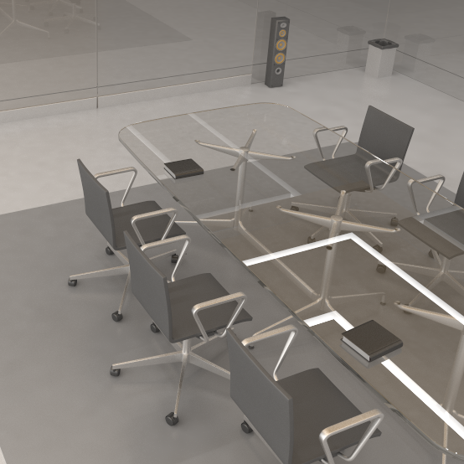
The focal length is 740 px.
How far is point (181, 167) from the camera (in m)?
4.285
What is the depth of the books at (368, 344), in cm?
297.7
